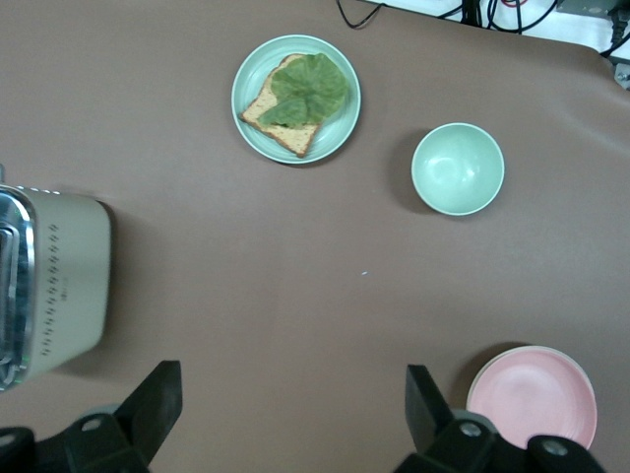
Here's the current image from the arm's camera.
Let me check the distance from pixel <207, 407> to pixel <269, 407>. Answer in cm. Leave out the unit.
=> 10.2
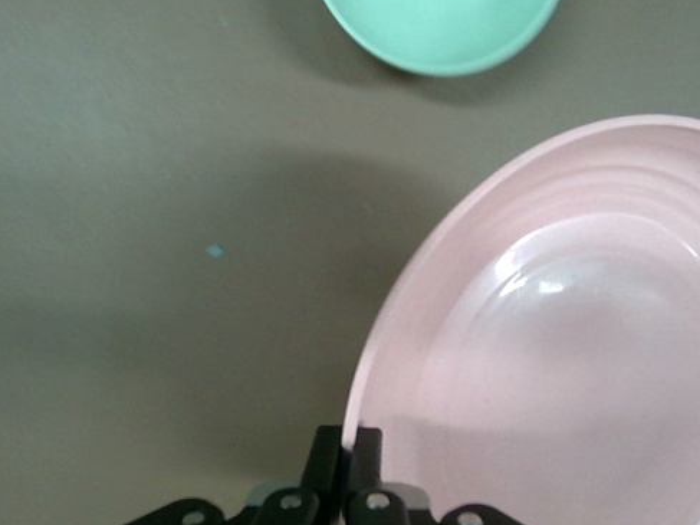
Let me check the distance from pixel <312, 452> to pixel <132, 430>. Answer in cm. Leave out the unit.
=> 24.7
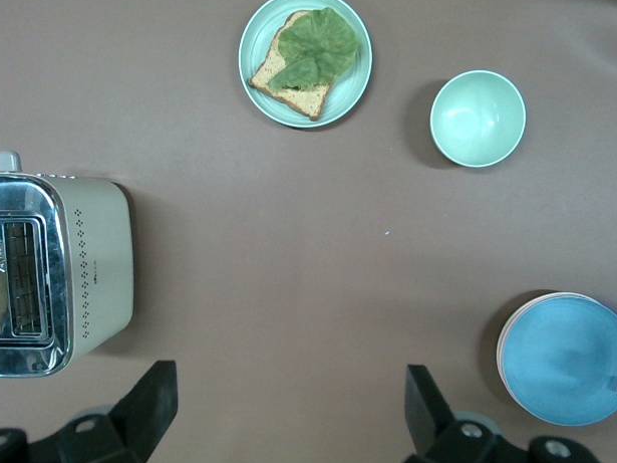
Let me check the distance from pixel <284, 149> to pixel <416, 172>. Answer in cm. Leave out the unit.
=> 21.1
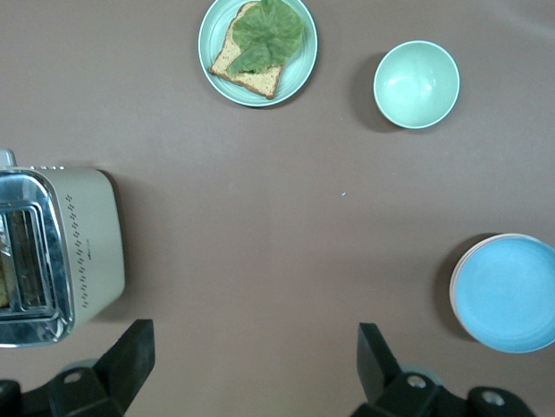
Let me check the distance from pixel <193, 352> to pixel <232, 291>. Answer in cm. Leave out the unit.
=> 14.6
